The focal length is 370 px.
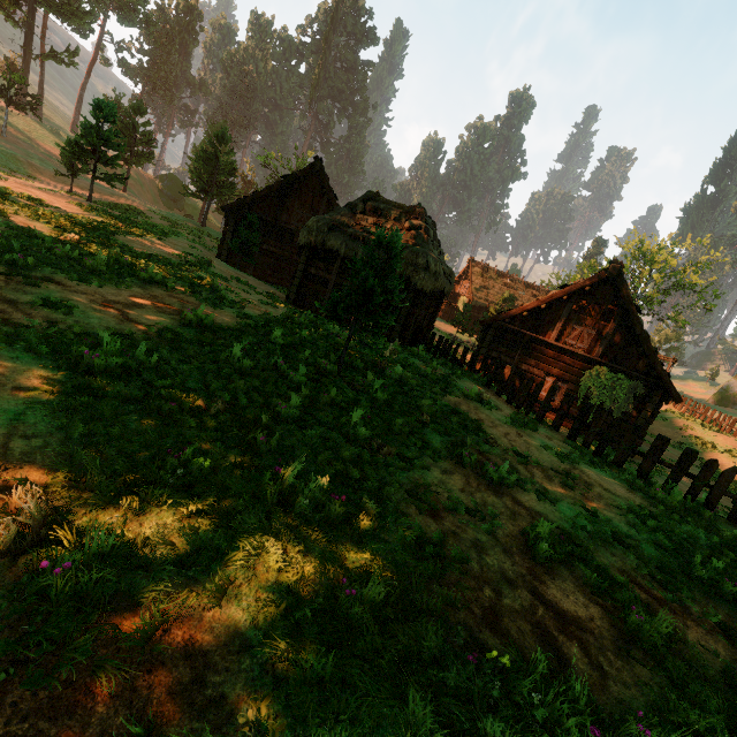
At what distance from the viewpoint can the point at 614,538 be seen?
20.0 feet

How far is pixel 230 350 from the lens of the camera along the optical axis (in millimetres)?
7504

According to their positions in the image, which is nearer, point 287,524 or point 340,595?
point 340,595

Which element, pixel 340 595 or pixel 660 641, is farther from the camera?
pixel 660 641

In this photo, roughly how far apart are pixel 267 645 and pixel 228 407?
11.9 ft

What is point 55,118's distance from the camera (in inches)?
2276

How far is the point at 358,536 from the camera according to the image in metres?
4.09

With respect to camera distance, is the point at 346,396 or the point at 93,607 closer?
the point at 93,607

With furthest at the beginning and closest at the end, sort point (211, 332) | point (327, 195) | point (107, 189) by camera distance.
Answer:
point (107, 189) → point (327, 195) → point (211, 332)

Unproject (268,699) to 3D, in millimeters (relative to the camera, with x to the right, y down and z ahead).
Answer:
(-639, 2123, 2363)

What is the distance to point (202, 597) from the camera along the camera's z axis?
2.84 m

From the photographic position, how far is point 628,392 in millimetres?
16906

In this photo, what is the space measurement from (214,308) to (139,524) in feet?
27.7

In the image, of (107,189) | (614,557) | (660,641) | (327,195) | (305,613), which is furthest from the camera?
(107,189)

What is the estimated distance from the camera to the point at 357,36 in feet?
241

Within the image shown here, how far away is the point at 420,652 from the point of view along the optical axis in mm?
3066

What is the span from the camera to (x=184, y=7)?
212 ft

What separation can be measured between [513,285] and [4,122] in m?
51.0

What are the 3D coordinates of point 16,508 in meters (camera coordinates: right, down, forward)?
(-2.77, 1.10, 2.90)

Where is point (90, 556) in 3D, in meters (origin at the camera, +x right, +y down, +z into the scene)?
(-1.97, 1.33, 2.61)

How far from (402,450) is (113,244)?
1279 centimetres

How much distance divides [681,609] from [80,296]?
11.6 metres

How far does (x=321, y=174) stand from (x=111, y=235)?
1264cm
